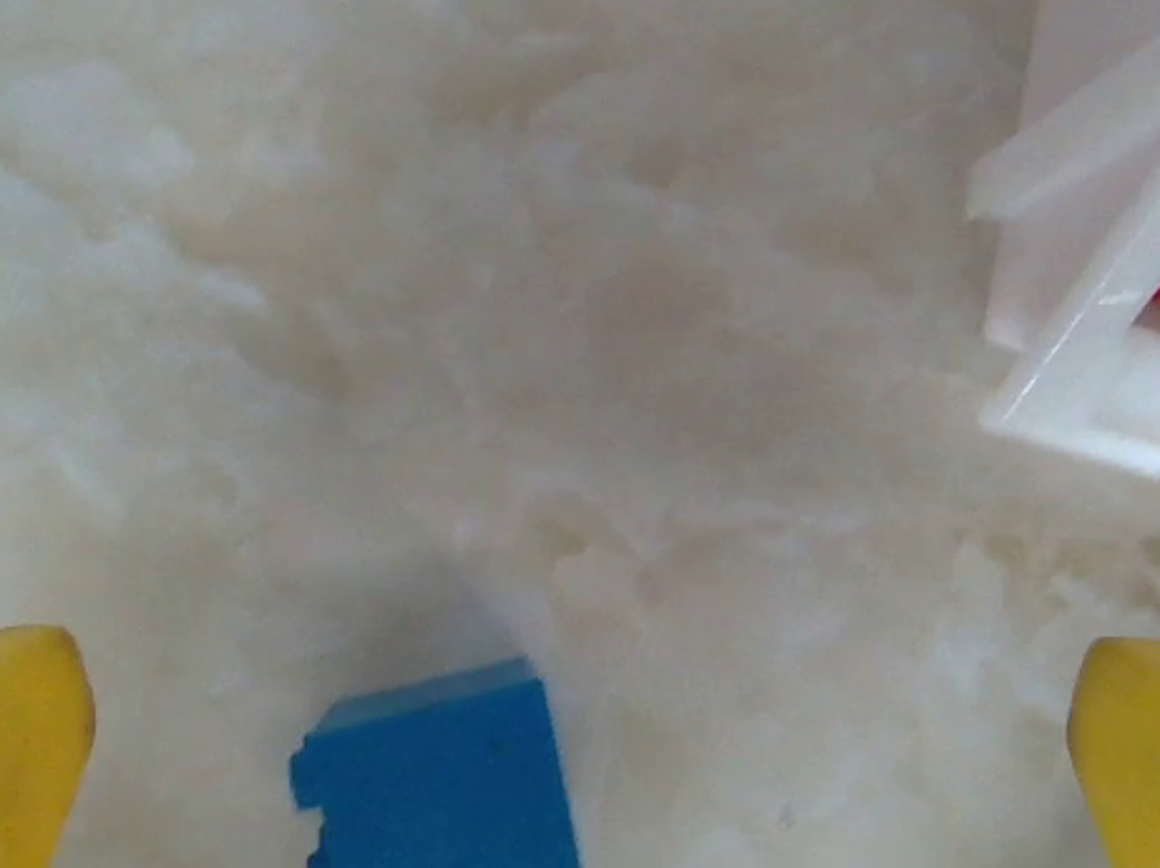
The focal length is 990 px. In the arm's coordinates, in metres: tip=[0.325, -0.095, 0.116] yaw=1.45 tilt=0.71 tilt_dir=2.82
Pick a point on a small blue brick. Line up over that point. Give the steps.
Small blue brick: pixel (439, 798)
Spot straight below the gripper: (487, 620)
Offset right in the image ≈ -0.010 m
Offset up in the image ≈ -0.025 m
Image right, in the arm's axes = (cos(yaw), sin(yaw)) = (cos(1.45), sin(1.45)) = (0.121, 0.993)
Image up, in the arm's axes = (-sin(yaw), cos(yaw)) = (-0.993, 0.121)
Move = offset right · image right + offset up · image up = -0.010 · (0.121, 0.993) + (-0.025) · (-0.993, 0.121) = (0.024, -0.013) m
New position = tip + move = (0.325, -0.095) + (0.024, -0.013) = (0.349, -0.108) m
Length of the move = √(0.024² + (-0.013)²) = 0.027 m
Already lined up (within 0.02 m)? 0.027 ≥ 0.02, so no
